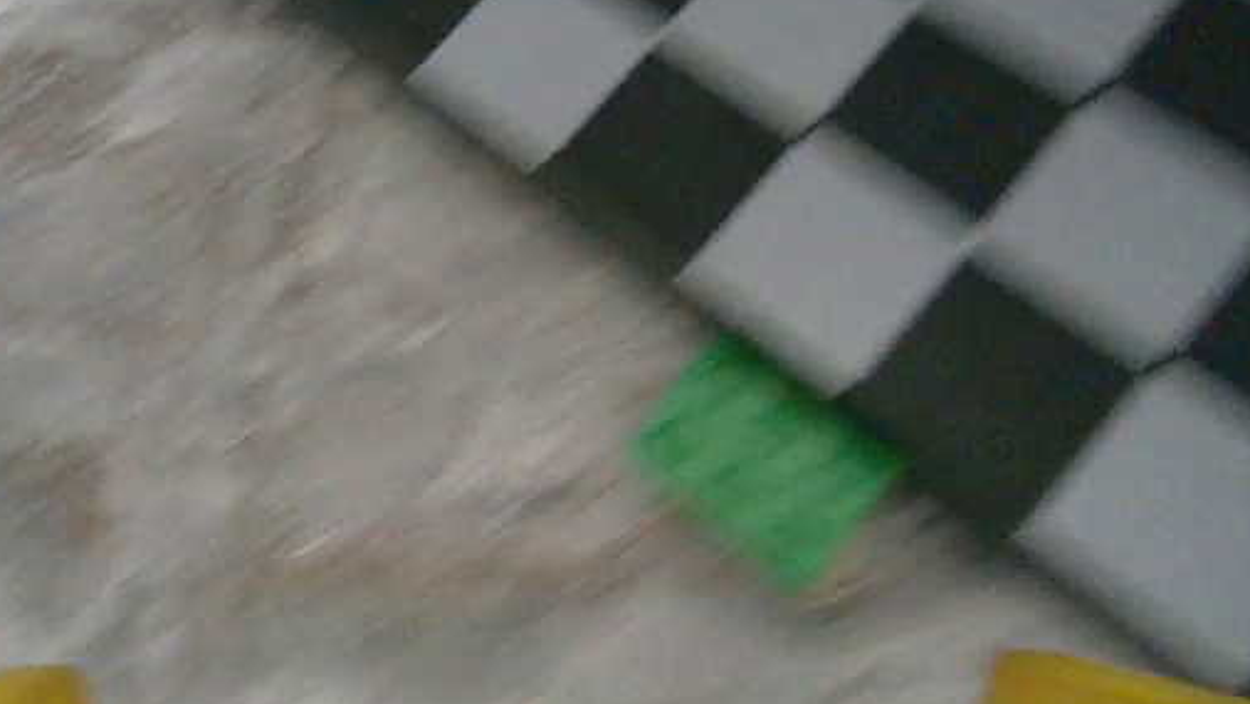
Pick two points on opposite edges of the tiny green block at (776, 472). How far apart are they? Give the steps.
Physical size ≈ 4.8 cm
Edges: (670, 389), (853, 532)
Apparent size = √((853 - 670)² + (532 - 389)²) = 232 px
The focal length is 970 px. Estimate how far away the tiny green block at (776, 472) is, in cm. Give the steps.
Depth = focal length · physical size / apparent size = 970 · 4.8 / 232 = 20.1 cm
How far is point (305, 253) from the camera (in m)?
0.262
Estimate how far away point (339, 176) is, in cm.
26.6
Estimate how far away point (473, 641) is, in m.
0.226
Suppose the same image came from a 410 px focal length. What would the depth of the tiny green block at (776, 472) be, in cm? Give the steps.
Depth = focal length · physical size / apparent size = 410 · 4.8 / 232 = 8.5 cm
